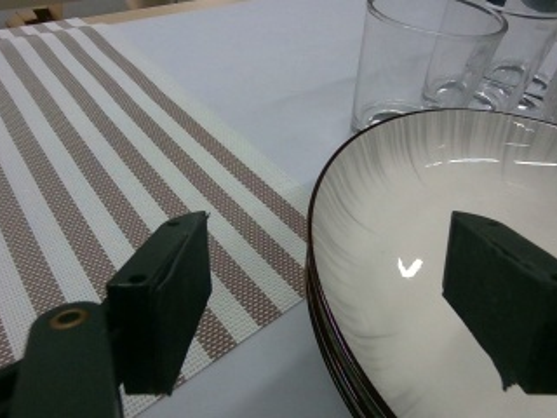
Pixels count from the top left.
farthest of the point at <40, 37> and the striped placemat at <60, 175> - The point at <40, 37>.
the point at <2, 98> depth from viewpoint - 27.2cm.
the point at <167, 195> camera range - 20.9cm.
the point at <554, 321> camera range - 6.4cm.
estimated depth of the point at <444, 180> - 19.2cm.
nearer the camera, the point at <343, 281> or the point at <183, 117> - The point at <343, 281>.
